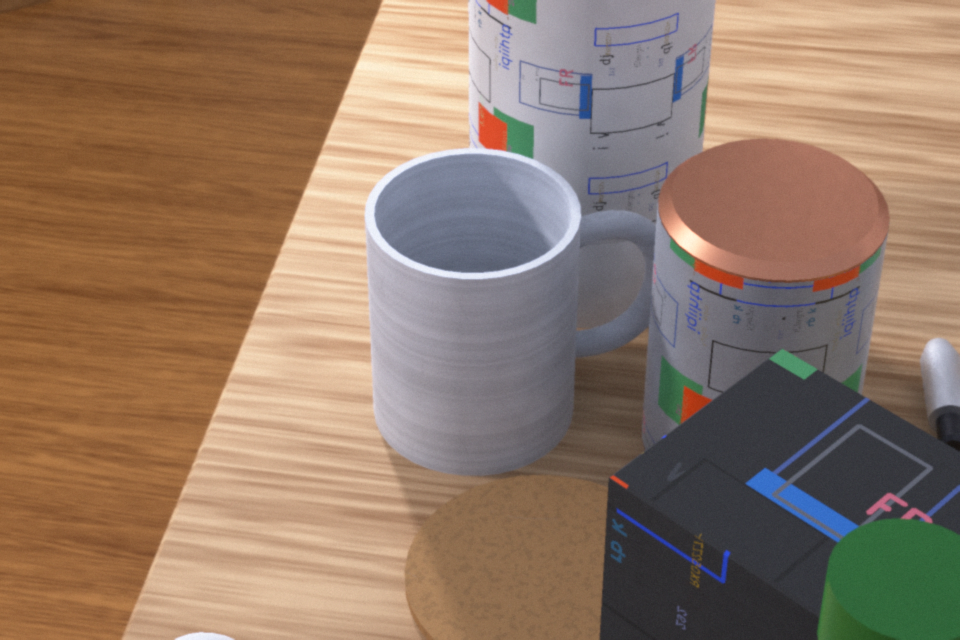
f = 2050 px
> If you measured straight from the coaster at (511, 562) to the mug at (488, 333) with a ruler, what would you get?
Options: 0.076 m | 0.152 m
0.076 m
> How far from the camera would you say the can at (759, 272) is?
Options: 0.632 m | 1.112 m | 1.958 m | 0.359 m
0.632 m
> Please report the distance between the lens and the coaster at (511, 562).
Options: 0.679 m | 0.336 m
0.679 m
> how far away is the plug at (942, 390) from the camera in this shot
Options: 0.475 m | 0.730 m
0.730 m
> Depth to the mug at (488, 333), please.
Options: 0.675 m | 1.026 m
0.675 m
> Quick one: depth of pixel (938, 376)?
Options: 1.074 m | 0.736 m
0.736 m
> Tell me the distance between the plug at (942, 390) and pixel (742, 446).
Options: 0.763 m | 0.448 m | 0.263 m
0.263 m
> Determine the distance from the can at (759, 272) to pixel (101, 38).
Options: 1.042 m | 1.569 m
1.569 m
